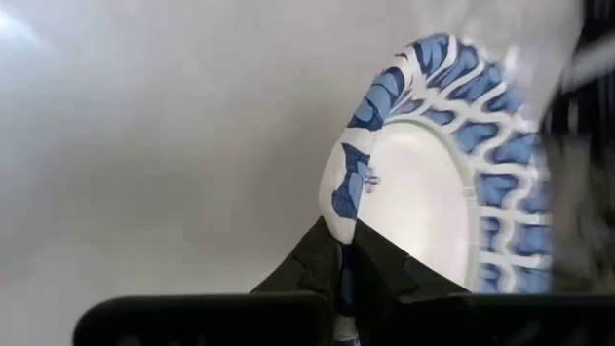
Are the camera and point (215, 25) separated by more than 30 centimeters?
no
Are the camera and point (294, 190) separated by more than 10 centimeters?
yes
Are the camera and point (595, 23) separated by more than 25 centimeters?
yes
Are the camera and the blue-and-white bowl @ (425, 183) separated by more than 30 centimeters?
no
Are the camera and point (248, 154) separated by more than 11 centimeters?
yes
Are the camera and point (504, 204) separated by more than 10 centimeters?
yes
